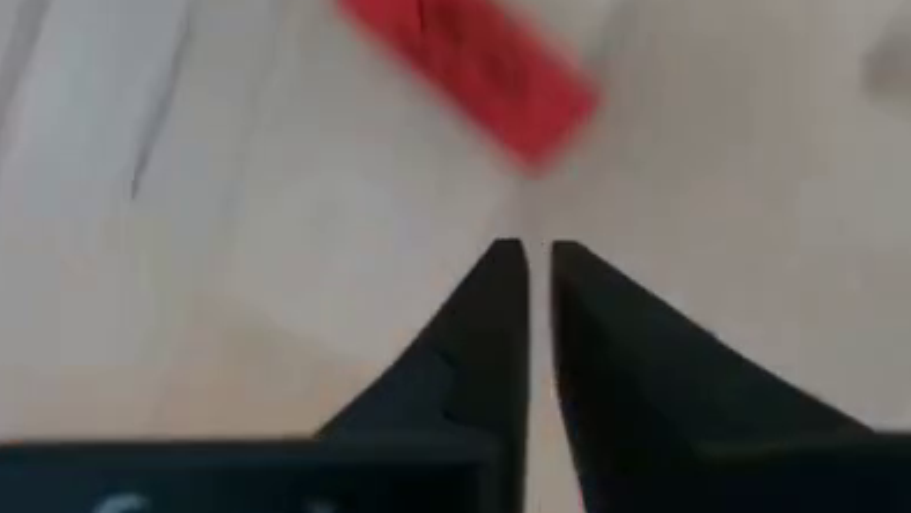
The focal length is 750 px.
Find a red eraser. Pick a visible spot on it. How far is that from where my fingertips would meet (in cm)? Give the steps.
Where the fingertips would meet: pixel (540, 277), depth ~ 10.9 cm
Red eraser: pixel (428, 12), depth ~ 13.5 cm
Ahead = object depth - fingertip depth = 13.5 - 10.9 = 2.6 cm
Right of the fingertips ~ -1.8 cm
Down from the fingertips ~ -4.3 cm
Total distance = sqrt(ahead**2 + right**2 + down**2) = sqrt(2.6**2 + (-1.8)**2 + (-4.3)**2) = 5.3 cm
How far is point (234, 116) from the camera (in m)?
0.143
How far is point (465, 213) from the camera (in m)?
0.144
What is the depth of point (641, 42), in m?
0.134
